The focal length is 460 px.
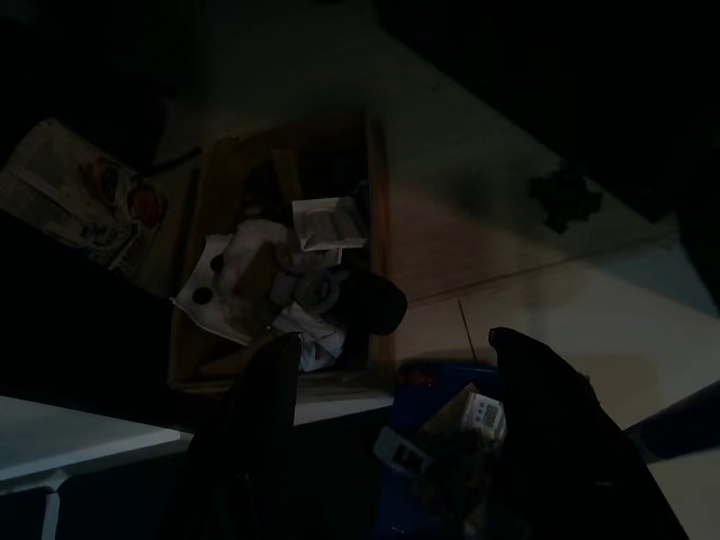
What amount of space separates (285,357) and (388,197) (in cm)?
74.2

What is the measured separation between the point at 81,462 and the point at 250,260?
0.498 metres

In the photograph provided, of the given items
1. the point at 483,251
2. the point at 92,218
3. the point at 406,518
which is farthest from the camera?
the point at 92,218

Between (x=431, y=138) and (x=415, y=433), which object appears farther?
(x=431, y=138)

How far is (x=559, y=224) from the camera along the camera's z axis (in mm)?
699

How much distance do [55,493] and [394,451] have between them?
61.4 cm

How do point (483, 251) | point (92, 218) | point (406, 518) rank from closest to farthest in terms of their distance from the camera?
point (406, 518) < point (483, 251) < point (92, 218)

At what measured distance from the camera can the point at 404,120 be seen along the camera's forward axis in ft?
2.930

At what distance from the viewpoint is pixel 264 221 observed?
2.282 feet

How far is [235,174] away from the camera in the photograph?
84.2 cm

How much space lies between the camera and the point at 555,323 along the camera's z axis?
2.141 ft

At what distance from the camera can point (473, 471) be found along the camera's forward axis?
55.1 centimetres

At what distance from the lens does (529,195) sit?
29.76 inches

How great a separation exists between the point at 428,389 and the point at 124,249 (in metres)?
0.628

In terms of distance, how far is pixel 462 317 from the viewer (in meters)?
0.699

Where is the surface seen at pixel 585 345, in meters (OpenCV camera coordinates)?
(0.314, 0.108, 0.626)

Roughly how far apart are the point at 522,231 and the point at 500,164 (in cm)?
13.8

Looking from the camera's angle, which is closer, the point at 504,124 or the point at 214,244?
the point at 214,244

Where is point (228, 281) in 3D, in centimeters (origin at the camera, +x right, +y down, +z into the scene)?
(-17.0, 2.0, 61.9)

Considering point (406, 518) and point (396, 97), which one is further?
point (396, 97)

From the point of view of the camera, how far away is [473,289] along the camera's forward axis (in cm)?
71.3

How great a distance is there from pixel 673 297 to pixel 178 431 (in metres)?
0.710

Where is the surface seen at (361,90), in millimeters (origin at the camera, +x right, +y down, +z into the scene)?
(13, -366, 955)
